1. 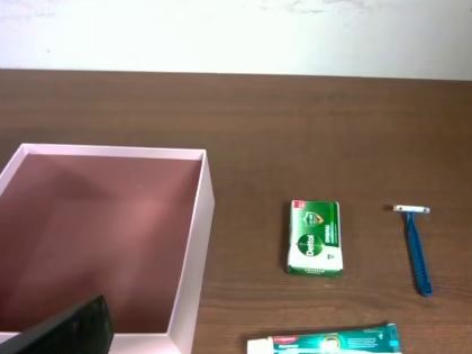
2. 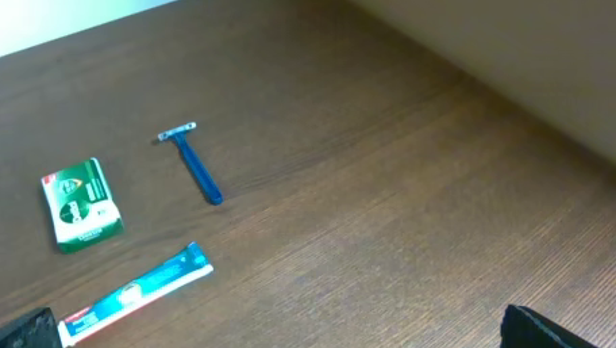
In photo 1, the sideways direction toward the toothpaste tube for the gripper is right.
